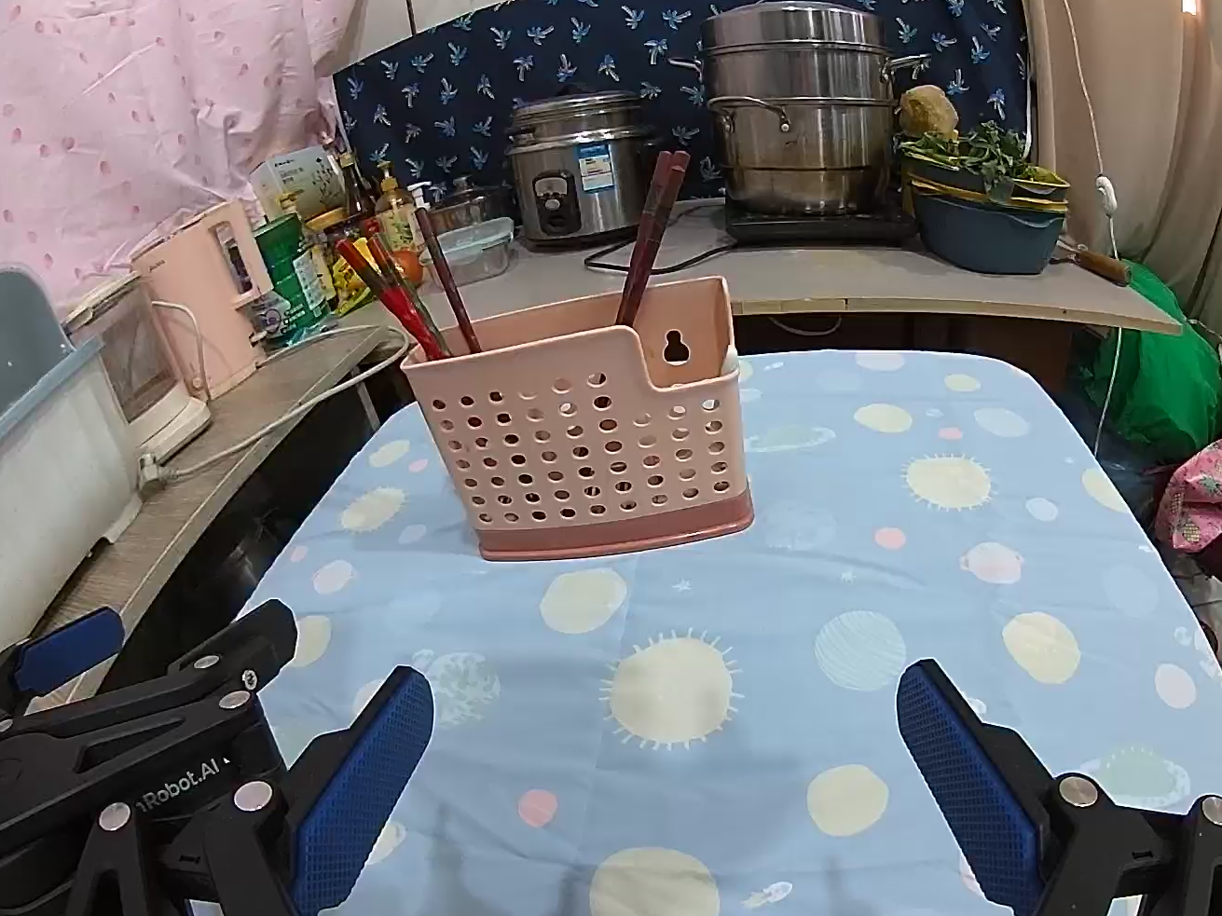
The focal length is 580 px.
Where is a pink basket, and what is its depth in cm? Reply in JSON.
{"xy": [582, 438], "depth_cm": 31.4}
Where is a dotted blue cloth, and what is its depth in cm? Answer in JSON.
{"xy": [665, 858], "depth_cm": 21.3}
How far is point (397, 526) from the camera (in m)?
0.42
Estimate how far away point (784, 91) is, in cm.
60.0
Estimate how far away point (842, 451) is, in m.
0.41
